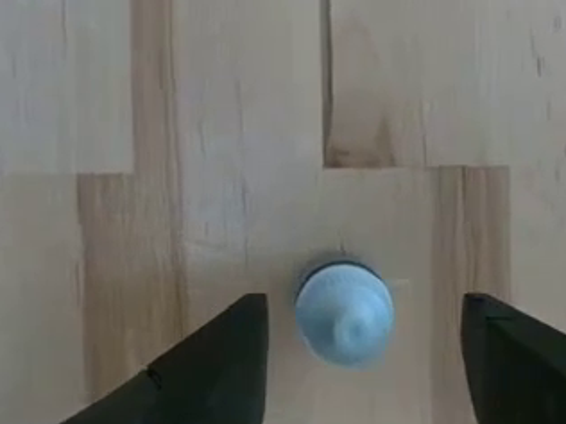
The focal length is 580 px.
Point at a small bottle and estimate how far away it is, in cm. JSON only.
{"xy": [346, 312], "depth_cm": 9.3}
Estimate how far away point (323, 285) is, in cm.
9.9
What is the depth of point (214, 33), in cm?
13.4
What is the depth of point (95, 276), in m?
0.134
